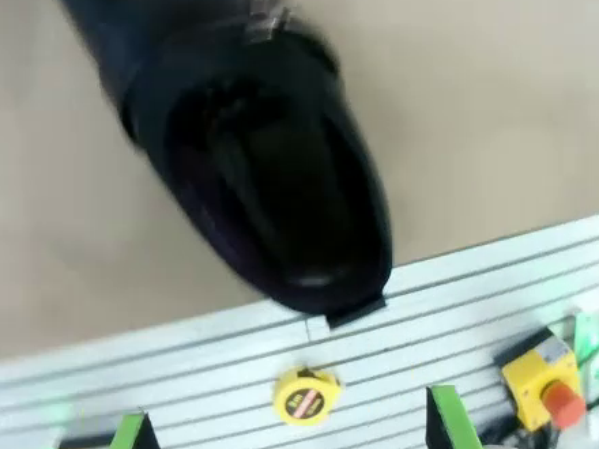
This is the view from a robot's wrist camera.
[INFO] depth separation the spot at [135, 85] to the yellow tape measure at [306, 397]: 30.8 centimetres
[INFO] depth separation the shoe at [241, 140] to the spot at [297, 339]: 29.8 centimetres
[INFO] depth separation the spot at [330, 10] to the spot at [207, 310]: 4.4 centimetres
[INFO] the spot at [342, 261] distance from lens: 17.9 centimetres
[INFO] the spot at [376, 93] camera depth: 25.3 centimetres
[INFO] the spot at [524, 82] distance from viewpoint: 26.2 centimetres
